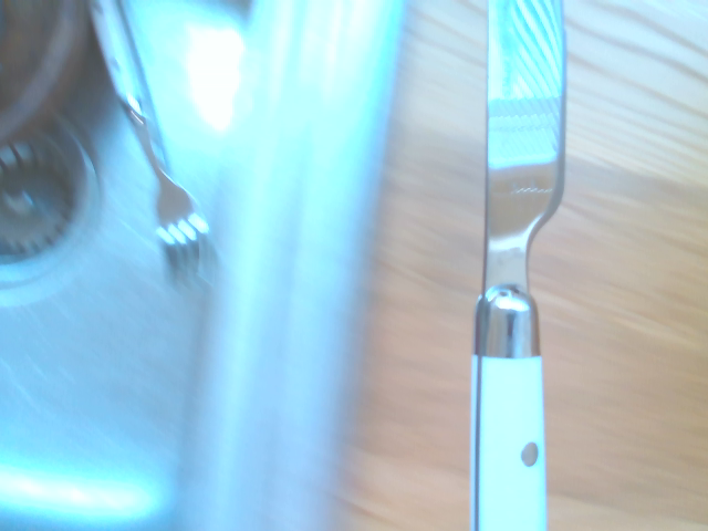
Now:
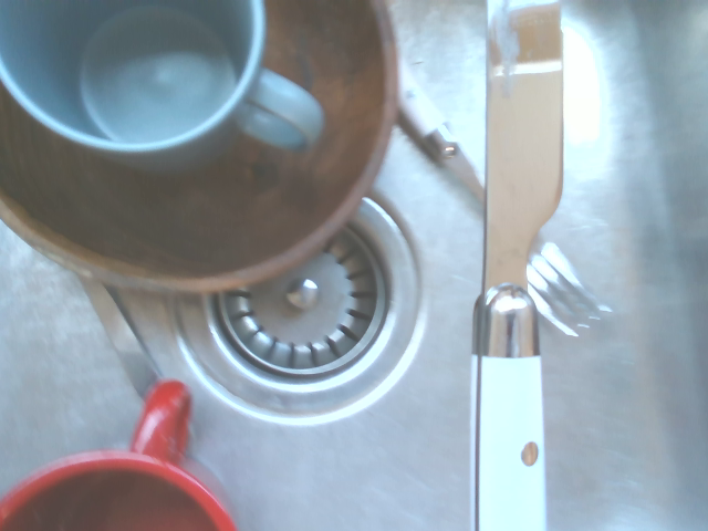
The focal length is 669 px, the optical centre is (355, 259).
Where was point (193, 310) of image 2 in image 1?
out of view
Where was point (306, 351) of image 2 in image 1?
out of view
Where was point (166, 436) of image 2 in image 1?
out of view
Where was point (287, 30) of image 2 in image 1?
out of view
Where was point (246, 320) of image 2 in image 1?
out of view
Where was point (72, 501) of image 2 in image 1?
out of view
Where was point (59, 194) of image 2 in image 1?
out of view
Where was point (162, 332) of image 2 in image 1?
out of view
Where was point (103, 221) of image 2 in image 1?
out of view
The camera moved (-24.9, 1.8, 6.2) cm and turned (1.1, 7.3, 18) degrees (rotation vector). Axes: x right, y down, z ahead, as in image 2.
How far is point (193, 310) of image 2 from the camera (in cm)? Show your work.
Same point in image 1: out of view, so can't triangulate
Depth: about 31.1 cm
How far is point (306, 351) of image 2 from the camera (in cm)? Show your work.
Same point in image 1: out of view, so can't triangulate
Depth: about 32.8 cm
